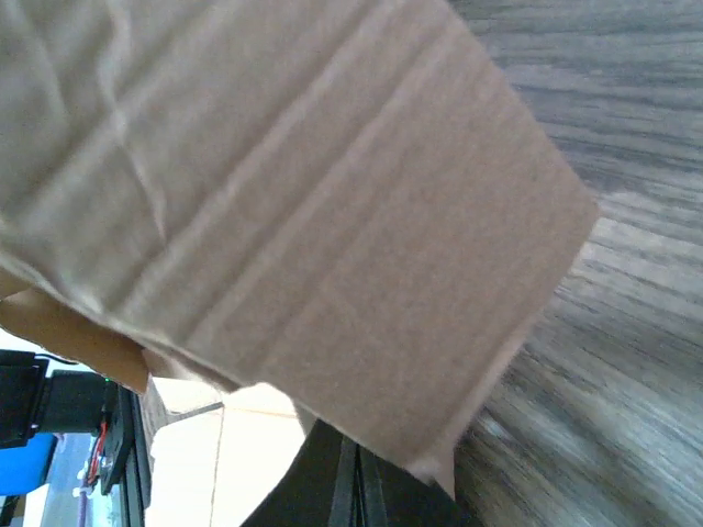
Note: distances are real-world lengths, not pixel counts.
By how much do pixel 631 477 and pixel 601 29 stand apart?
0.114 meters

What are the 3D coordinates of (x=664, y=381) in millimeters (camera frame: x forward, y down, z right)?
(88, 25, 65)

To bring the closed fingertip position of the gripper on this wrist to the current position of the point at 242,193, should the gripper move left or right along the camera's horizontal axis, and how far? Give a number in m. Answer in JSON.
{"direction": "left", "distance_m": 0.017}

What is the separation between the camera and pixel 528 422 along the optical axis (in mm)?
109

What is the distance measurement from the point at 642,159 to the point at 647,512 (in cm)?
7.7

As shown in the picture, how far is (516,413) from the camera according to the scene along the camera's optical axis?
11.1 cm

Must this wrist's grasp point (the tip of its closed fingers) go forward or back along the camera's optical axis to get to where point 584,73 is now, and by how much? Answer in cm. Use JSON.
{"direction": "forward", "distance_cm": 2.4}

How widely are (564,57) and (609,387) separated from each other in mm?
93

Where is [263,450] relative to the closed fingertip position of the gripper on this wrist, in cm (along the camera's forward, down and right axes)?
(11.0, 5.6, -4.3)

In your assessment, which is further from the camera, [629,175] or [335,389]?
[629,175]

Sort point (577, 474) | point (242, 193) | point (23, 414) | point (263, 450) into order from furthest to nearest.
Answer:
point (23, 414) > point (263, 450) > point (577, 474) > point (242, 193)

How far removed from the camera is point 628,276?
3.86 inches

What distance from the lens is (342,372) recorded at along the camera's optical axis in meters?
0.072

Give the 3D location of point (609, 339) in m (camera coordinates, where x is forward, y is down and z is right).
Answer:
(0.098, 0.018, 0.060)

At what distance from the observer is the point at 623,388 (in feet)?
0.307

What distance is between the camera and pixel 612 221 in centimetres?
10.4

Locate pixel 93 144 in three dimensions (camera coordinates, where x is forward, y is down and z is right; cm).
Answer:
(5.7, -1.6, -3.4)

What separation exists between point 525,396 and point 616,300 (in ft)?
0.109

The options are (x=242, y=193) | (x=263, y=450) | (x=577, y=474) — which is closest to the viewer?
(x=242, y=193)

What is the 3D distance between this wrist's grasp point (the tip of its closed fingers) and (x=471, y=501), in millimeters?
49

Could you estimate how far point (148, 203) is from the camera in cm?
6.0

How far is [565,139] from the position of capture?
11.9 cm

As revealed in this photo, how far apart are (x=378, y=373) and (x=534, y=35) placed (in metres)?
0.123

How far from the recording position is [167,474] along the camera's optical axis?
0.300 metres

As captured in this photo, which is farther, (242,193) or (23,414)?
(23,414)

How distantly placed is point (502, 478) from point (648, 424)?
39 mm

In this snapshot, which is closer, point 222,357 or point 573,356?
point 222,357
